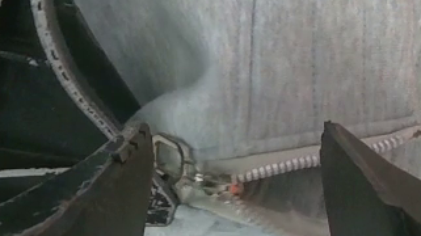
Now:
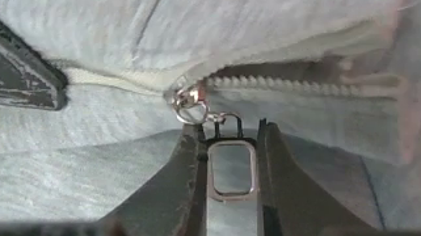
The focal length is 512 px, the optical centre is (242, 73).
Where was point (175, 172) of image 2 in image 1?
on the gripper
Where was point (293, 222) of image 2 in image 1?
on the gripper
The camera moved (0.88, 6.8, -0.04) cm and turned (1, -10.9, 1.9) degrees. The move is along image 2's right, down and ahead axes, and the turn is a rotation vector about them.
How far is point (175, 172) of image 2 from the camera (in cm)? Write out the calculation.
Same point in image 1: it moves with the camera, so can't triangulate
Estimated depth ≈ 10.2 cm
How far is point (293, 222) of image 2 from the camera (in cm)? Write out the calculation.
Same point in image 1: it moves with the camera, so can't triangulate
Estimated depth ≈ 7.7 cm
